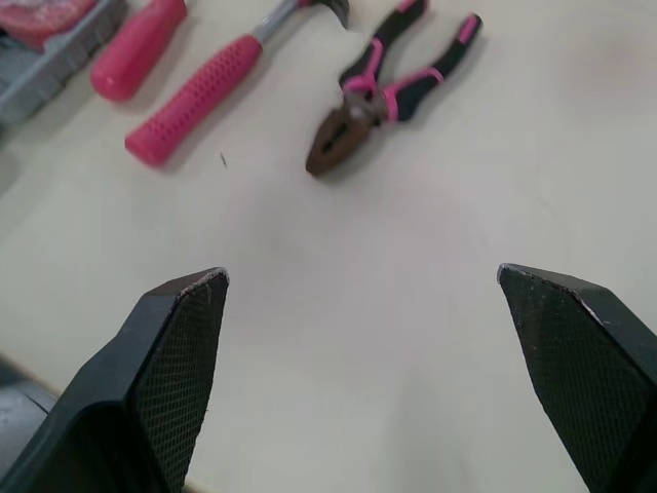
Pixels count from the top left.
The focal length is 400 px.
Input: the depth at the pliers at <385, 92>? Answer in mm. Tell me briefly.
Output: Looking through the camera, the pliers at <385, 92> is about 222 mm away.
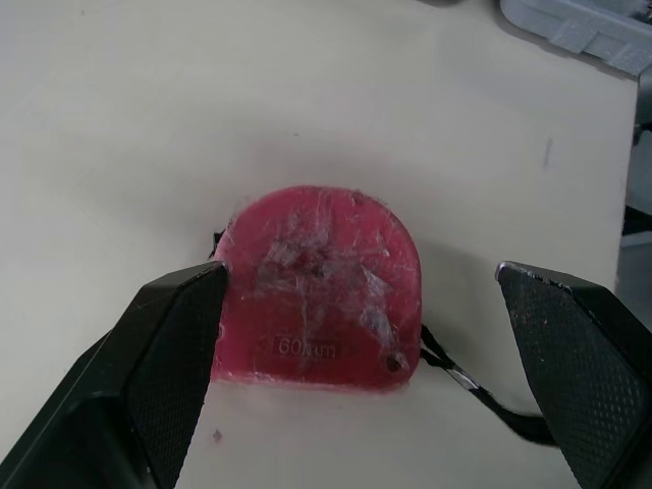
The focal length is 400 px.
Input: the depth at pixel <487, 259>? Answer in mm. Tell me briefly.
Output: Looking through the camera, pixel <487, 259> is about 127 mm away.
